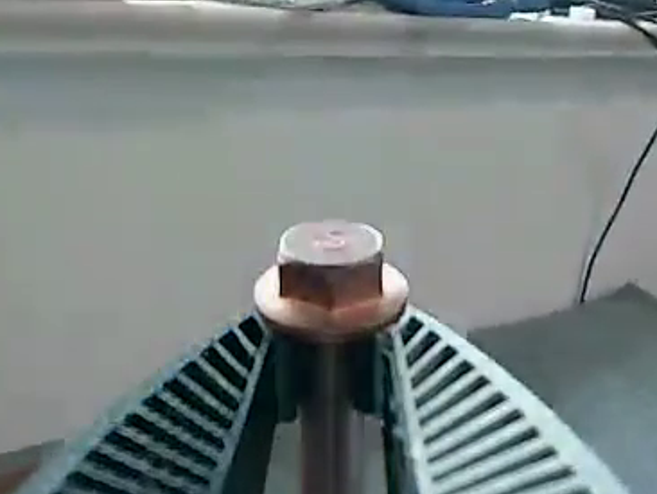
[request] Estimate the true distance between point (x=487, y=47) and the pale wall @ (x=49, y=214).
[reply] approximately 30.8 centimeters
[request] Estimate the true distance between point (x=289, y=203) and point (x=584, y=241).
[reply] approximately 31.4 centimeters
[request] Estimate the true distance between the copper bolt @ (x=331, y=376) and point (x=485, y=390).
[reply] approximately 2.5 centimeters
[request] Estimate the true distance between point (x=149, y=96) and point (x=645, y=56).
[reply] approximately 44.3 centimeters
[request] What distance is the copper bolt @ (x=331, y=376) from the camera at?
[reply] approximately 11.5 centimeters
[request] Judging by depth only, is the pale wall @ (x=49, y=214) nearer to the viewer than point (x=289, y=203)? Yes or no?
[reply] yes
